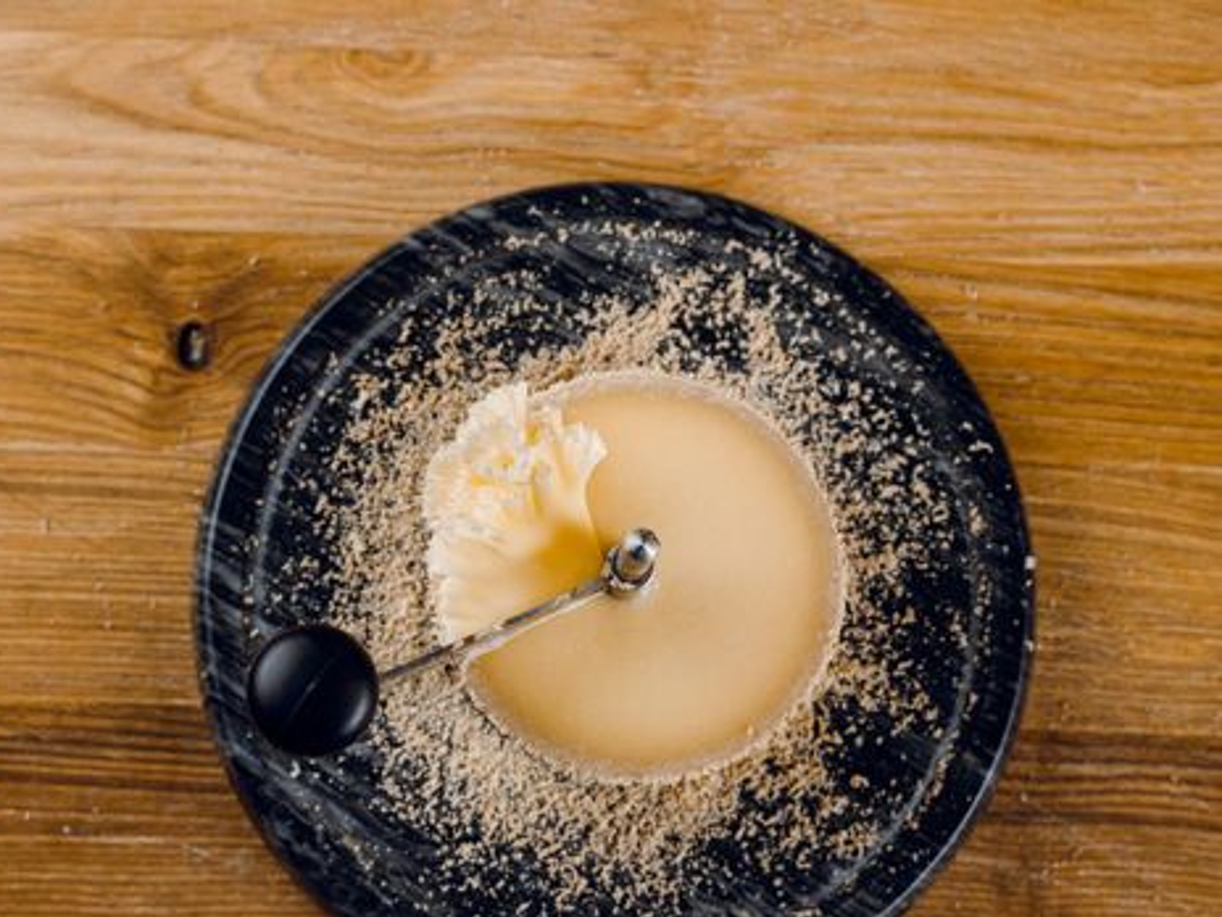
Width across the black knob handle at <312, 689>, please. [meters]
Something like 0.031 meters.
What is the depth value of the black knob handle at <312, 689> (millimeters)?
Depth: 555 millimeters.
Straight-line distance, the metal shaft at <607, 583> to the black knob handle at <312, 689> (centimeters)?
My estimate is 8.7 centimeters.
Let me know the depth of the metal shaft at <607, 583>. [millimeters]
Close to 597 millimeters.
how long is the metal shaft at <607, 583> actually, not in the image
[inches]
Best guess, 3.1 inches.
